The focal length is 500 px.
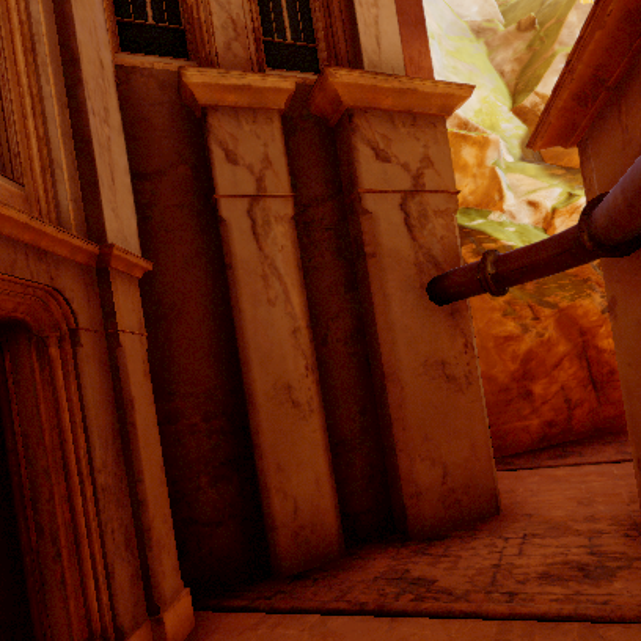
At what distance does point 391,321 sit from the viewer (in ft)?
26.9

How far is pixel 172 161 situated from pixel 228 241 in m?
1.52

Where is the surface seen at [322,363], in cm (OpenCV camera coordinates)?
(7, 75, 838)

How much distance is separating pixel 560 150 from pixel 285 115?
51.3 feet

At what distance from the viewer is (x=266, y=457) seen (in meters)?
7.50

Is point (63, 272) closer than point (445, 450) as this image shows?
Yes

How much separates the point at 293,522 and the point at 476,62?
21507mm

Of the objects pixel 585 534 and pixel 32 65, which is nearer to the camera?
pixel 32 65

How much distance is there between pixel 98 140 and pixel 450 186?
5554 mm

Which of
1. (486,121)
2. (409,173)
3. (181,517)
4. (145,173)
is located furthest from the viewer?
(486,121)

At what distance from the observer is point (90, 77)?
6.43 metres

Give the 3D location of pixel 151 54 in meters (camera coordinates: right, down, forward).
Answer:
(-2.57, -4.10, 8.68)

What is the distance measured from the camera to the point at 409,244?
28.0 feet

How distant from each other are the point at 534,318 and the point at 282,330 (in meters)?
9.15

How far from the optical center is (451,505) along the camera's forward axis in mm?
7993

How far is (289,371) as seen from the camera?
7.81 metres

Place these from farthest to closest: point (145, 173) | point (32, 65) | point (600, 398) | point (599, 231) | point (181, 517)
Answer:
1. point (600, 398)
2. point (145, 173)
3. point (181, 517)
4. point (32, 65)
5. point (599, 231)

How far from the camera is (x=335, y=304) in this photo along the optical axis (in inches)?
340

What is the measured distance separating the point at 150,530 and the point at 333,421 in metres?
3.40

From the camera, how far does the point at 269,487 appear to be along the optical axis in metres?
7.44

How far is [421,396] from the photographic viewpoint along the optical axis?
8146 millimetres

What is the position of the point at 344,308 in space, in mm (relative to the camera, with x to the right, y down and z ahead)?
(453, -168, 8661)

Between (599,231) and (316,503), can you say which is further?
(316,503)
